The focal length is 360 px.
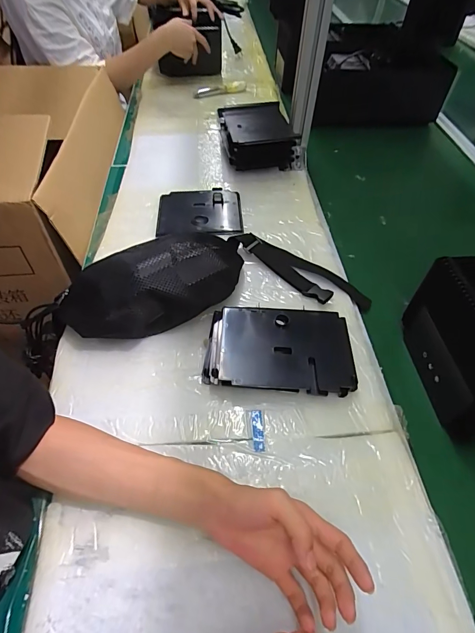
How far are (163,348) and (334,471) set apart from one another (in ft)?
0.870

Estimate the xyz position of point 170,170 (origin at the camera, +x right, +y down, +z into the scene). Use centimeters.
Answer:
(-15.0, -32.7, 81.7)

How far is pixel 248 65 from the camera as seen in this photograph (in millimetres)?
1187

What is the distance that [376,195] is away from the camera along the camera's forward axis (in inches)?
40.17

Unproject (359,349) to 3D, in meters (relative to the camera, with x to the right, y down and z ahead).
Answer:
(0.168, 0.046, 0.500)

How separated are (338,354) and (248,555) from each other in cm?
25.1

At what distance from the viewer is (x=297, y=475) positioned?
0.399m

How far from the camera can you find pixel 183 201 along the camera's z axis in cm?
71.6

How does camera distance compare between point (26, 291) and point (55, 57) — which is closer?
point (26, 291)

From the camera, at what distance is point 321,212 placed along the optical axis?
0.719 m

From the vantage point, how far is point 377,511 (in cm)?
37.3

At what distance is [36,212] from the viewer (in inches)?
21.76

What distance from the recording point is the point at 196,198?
0.725 metres

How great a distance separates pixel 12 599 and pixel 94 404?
0.635 ft

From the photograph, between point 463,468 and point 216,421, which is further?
point 463,468

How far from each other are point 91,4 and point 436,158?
1.045m

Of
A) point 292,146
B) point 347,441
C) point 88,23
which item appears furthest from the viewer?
point 88,23

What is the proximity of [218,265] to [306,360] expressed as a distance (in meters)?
0.182

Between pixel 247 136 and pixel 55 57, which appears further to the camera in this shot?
pixel 55 57

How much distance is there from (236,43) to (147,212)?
976mm

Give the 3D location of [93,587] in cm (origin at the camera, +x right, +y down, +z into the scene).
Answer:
(-13.4, 25.2, 33.9)

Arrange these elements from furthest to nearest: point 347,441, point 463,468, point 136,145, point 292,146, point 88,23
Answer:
point 88,23 > point 136,145 > point 292,146 > point 463,468 > point 347,441

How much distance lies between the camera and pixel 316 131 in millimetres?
946
